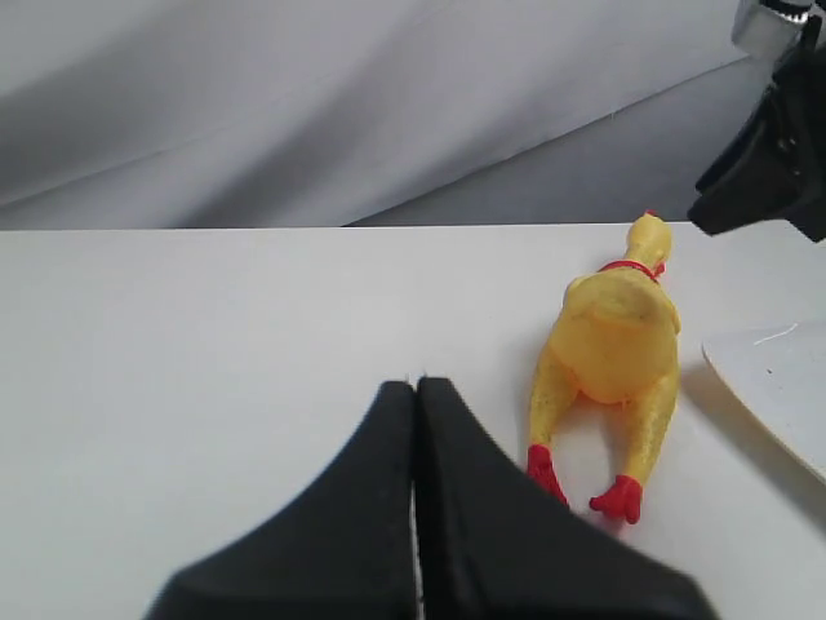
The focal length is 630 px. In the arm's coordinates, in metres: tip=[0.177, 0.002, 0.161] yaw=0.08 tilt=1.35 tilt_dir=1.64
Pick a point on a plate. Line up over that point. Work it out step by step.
Plate: at (781, 380)
Going straight down, the gripper lands: below the image
Offset right in the image ≈ 0.253 m
Offset up in the image ≈ 0.244 m
Image right, in the arm's axes = (cos(yaw), sin(yaw)) = (cos(0.08), sin(0.08)) = (0.997, 0.080)
Image up, in the arm's axes = (-sin(yaw), cos(yaw)) = (-0.080, 0.997)
Move = offset right × image right + offset up × image up = 0.253 × (0.997, 0.080) + 0.244 × (-0.080, 0.997) = (0.233, 0.264) m
Goal = tip + move = (0.177, 0.002) + (0.233, 0.264) = (0.410, 0.266) m
Distance to move = √(0.233² + 0.264²) = 0.352 m
Lined up already (within 0.02 m)? 0.352 ≥ 0.02, so no
